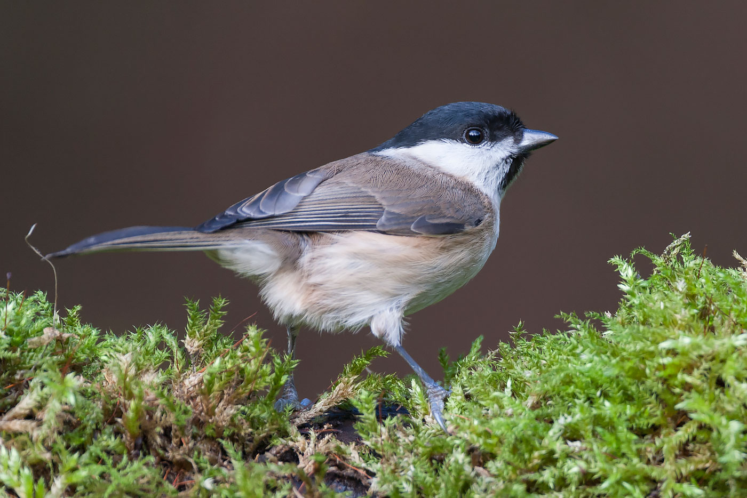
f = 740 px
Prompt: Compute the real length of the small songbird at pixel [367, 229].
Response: 11.5 cm

